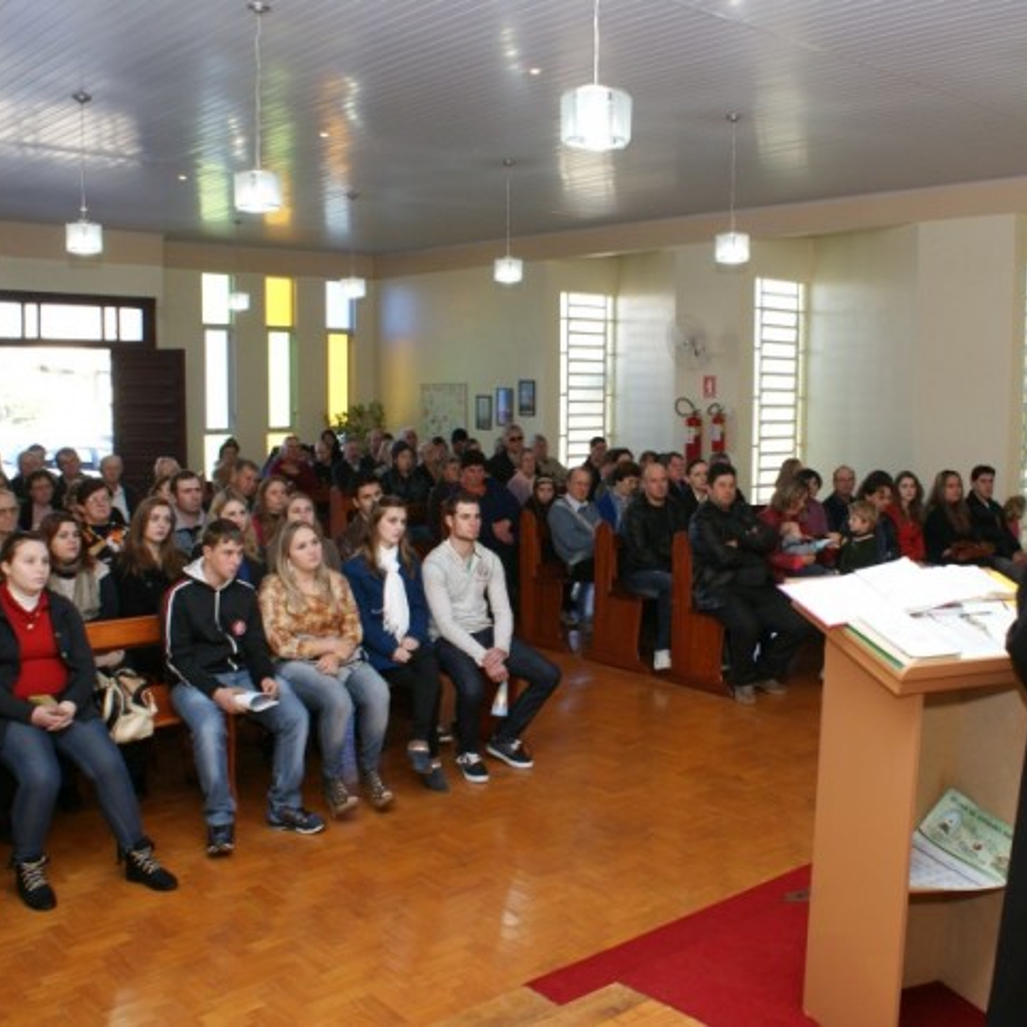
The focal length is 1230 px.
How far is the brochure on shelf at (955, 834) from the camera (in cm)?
298.7
